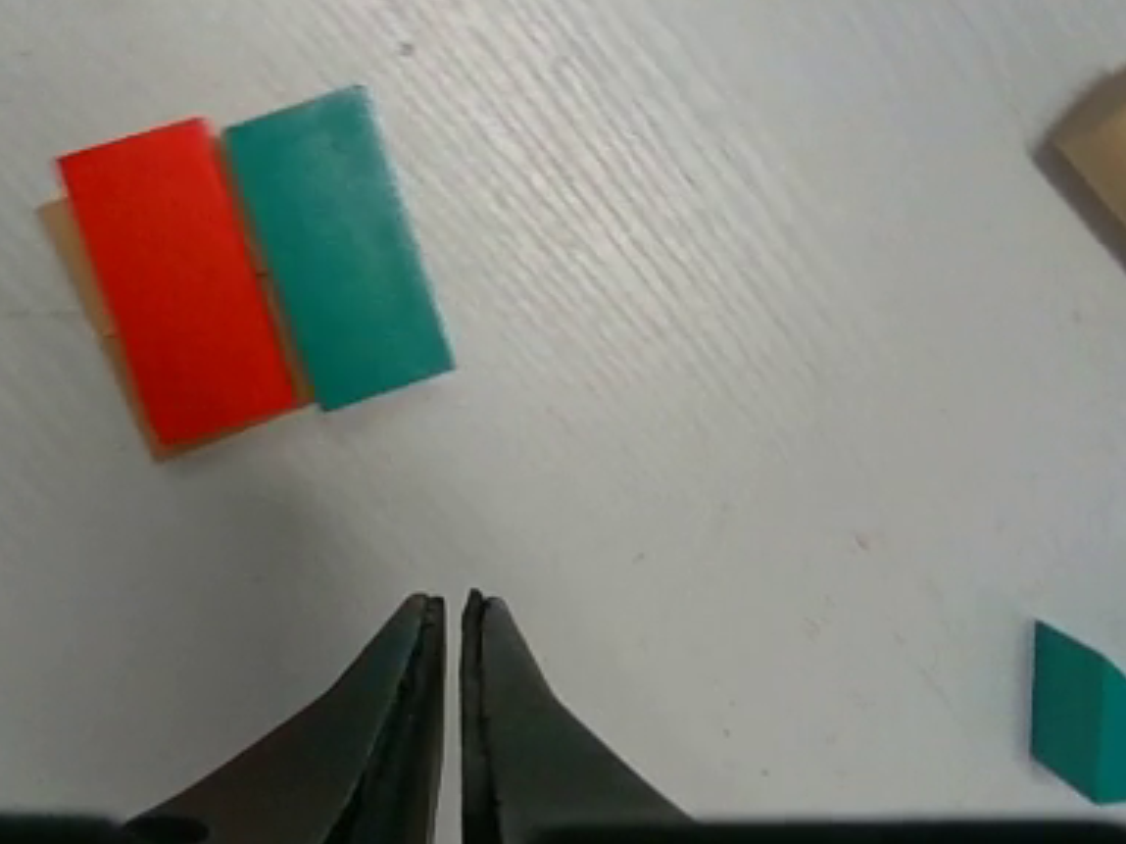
<question>Rotate the picture 90 degrees anticlockwise: which edge, top or bottom, is the teal block at (x=316, y=186) now closer to?</question>
<answer>bottom</answer>
<question>Rotate the picture 90 degrees anticlockwise: which edge, bottom or top, is the teal block at (x=316, y=186) now closer to?</question>
<answer>bottom</answer>
<question>Suppose the red block at (x=154, y=207) and a cup placed at the exact middle of the image trade positions. Which way does the cup travel, right or left?</question>
<answer>left</answer>
